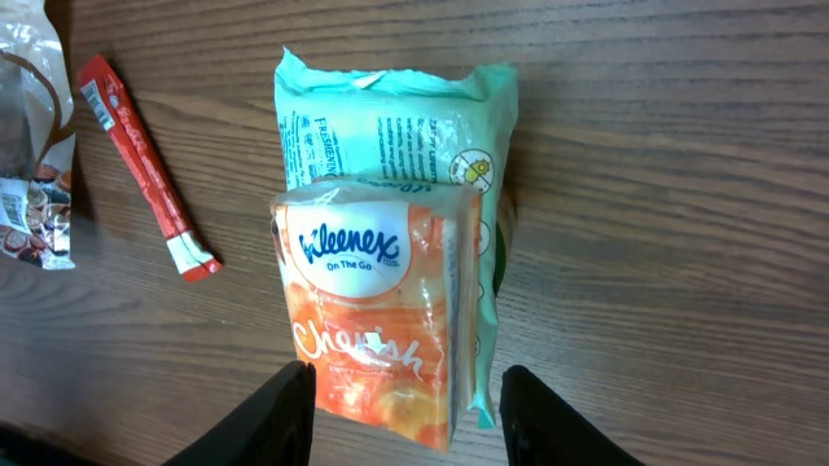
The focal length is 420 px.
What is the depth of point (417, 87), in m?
0.114
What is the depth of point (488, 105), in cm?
10.8
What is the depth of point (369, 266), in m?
0.103
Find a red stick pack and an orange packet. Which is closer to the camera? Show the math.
Red stick pack: at (101, 86), depth: about 27.1 cm
Orange packet: at (376, 237), depth: about 10.0 cm
Comparison: 10.0 < 27.1
Closer to the camera: orange packet
